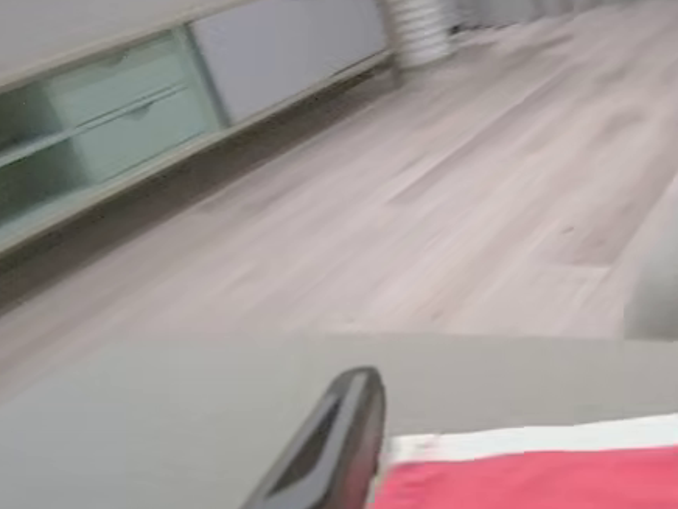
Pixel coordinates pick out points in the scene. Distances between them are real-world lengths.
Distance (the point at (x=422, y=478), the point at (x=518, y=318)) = 97 cm
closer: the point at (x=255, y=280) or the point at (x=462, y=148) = The point at (x=255, y=280)
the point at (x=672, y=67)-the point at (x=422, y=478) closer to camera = The point at (x=422, y=478)
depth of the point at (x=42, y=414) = 57 cm
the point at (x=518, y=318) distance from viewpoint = 120 cm
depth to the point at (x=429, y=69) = 333 cm
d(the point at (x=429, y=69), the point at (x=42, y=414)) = 296 cm
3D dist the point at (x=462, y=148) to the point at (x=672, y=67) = 73 cm
